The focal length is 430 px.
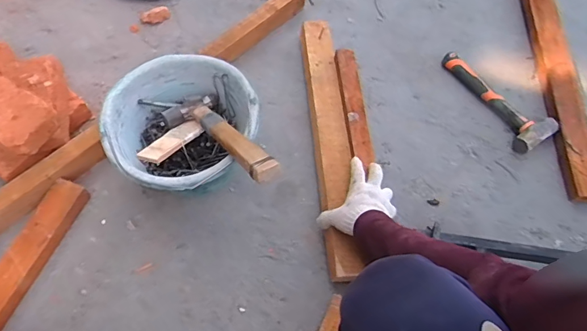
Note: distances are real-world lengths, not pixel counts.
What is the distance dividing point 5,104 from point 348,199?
0.62 m

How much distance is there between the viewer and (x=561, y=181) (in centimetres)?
87.6

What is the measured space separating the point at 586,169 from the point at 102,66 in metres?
1.06

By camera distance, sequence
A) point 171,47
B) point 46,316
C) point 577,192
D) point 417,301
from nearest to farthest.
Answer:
point 417,301 → point 46,316 → point 577,192 → point 171,47

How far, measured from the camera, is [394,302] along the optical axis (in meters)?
0.34

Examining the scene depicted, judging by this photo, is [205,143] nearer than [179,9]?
Yes

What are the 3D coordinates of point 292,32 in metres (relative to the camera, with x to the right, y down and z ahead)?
(-0.002, -0.328, 1.067)

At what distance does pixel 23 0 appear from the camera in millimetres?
1074

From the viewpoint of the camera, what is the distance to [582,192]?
2.761 ft

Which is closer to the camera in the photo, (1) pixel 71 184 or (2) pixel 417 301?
(2) pixel 417 301

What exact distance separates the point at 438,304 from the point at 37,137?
0.73 m

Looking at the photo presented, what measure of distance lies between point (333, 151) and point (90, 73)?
1.967 ft

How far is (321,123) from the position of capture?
2.909ft

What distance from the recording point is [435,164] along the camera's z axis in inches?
35.65

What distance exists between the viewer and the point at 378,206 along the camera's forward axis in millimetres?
731

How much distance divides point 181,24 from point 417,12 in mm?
590

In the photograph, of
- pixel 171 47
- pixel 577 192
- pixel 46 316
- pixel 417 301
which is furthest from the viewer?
pixel 171 47

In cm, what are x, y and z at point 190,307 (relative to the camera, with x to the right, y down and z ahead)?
(-18.1, 24.9, 76.2)

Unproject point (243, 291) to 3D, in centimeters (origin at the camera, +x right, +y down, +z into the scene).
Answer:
(-8.9, 22.6, 77.9)

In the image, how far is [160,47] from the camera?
3.387 ft

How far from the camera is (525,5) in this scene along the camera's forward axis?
1.07m

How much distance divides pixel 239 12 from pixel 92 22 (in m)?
0.36

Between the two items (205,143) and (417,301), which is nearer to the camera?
(417,301)
